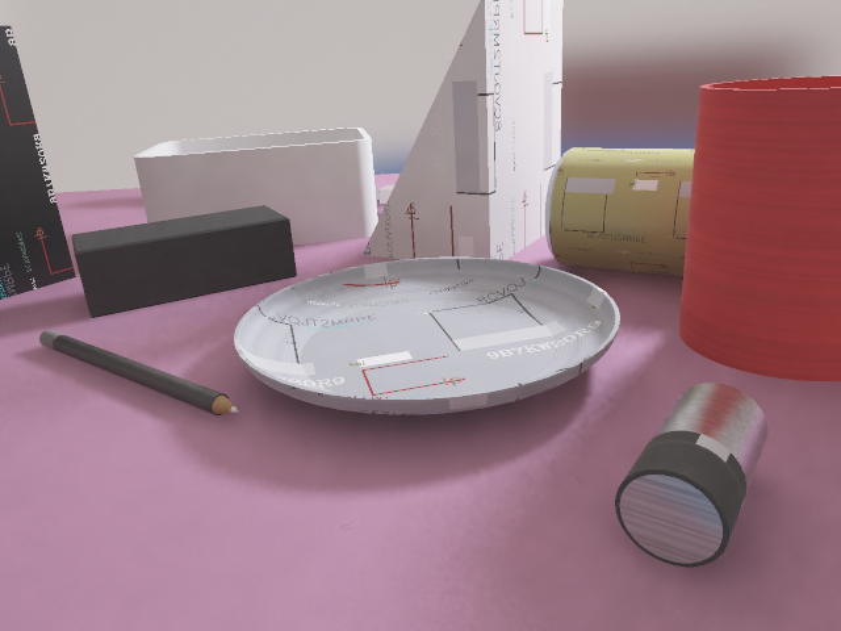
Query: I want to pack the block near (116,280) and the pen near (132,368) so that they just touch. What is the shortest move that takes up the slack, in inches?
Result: 1.2 inches.
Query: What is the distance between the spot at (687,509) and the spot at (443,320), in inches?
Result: 6.7 inches.
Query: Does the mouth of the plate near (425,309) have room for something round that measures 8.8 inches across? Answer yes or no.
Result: No.
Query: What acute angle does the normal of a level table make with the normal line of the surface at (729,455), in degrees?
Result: 41 degrees.
